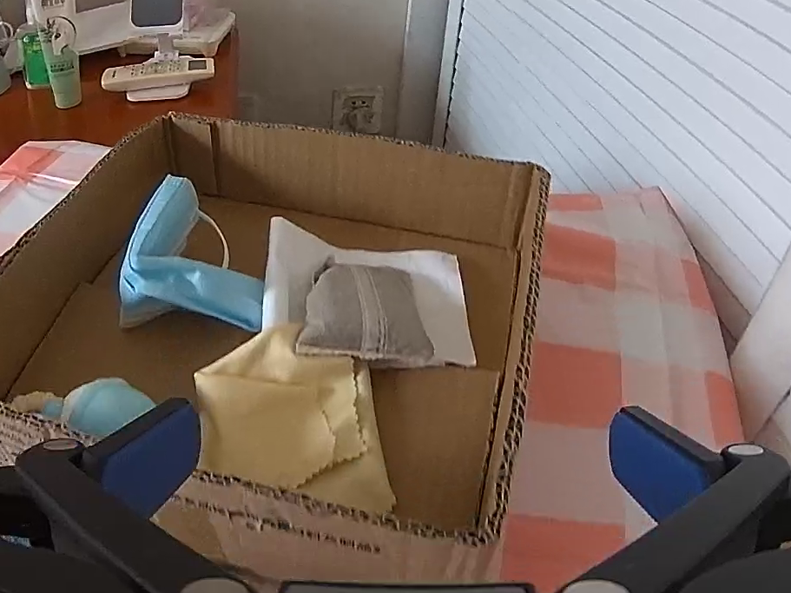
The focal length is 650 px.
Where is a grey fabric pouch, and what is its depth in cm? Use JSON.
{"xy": [364, 312], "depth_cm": 31.0}
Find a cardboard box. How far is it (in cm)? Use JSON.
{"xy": [36, 323], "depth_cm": 30.9}
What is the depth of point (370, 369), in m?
0.314
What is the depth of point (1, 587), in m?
0.048
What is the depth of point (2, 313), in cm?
28.0
